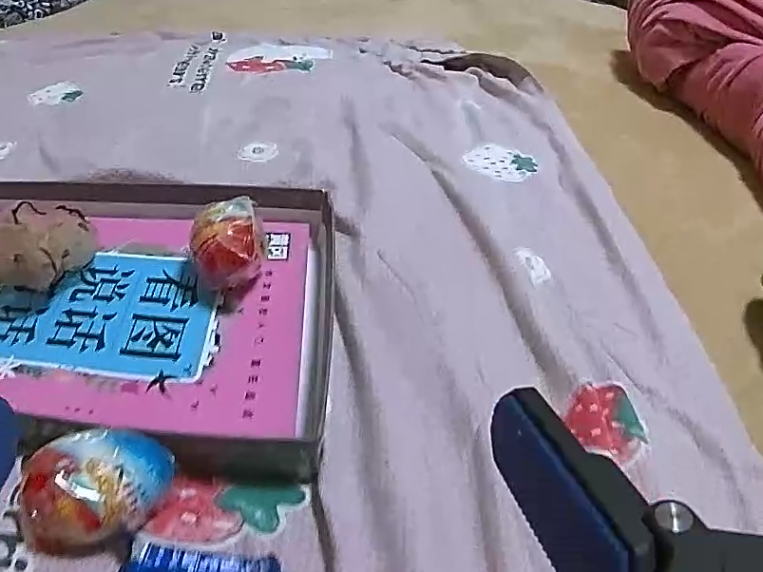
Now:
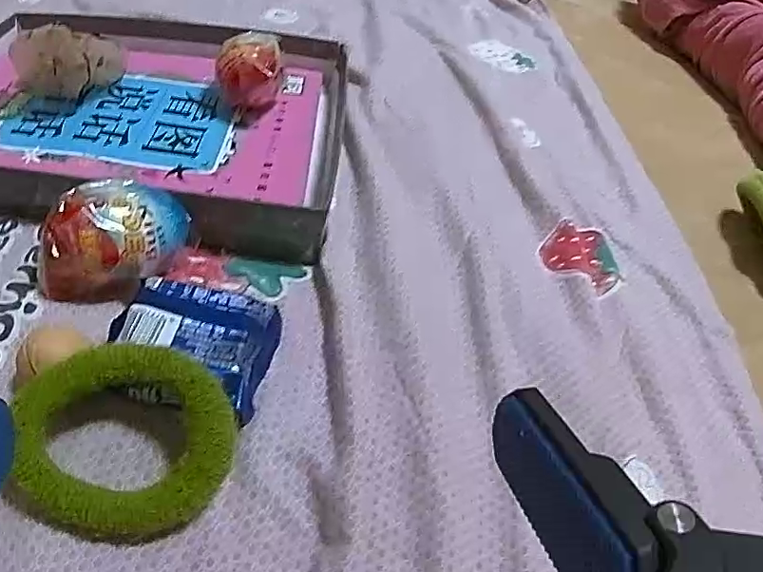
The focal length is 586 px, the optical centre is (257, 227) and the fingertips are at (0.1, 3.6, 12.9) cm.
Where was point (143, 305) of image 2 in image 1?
out of view
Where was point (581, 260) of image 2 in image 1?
[602, 431]
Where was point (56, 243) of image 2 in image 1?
[35, 508]
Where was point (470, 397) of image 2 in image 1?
out of view
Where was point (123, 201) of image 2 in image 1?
[97, 463]
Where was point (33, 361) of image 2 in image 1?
out of view
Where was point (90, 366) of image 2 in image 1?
out of view
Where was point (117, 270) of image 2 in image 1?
[102, 532]
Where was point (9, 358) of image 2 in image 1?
out of view
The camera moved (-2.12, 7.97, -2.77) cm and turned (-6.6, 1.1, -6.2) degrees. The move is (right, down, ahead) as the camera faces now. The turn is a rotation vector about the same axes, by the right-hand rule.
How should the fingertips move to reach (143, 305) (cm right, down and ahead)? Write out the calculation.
Same point in image 1: out of view, so can't triangulate
Depth by eye ≈ 24.2 cm
Right of the camera = (x - centre x) * depth / focal length = (143 - 257) * 24.2 / 586 = -4.7 cm
Down from the camera = (y - centre y) * depth / focal length = (305 - 227) * 24.2 / 586 = 3.2 cm
Offset = (right, down, depth) - fingertips = (-4.7, 3.2, 24.2) - (0.1, 3.6, 12.9) = (-4.8, -0.4, 11.3) cm
If I closed now, would that point be between the fingertips? no
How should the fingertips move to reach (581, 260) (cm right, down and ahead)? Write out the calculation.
Same point in image 1: (602, 431)
Lens distortion: too large to triangulate
Depth by eye ≈ 31.2 cm
Right of the camera ≈ 19.4 cm
Down from the camera ≈ 2.0 cm
Offset = (right, down, depth) - fingertips = (19.4, 2.0, 31.2) - (0.1, 3.6, 12.9) = (19.3, -1.6, 18.3) cm
If I closed now, would that point be between the fingertips? no
